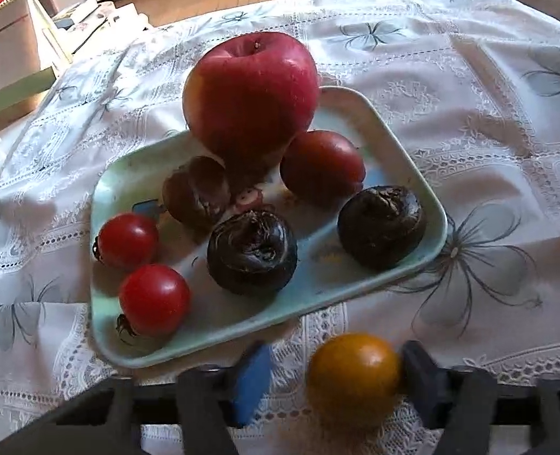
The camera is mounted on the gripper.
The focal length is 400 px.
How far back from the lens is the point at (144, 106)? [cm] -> 31.5 centimetres
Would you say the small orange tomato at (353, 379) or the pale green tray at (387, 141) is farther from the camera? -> the pale green tray
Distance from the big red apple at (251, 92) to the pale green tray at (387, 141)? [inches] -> 3.3 inches
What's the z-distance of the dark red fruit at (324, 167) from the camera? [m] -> 0.194 metres
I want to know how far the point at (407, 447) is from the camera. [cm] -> 12.9 centimetres
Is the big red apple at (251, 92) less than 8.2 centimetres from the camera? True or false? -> false
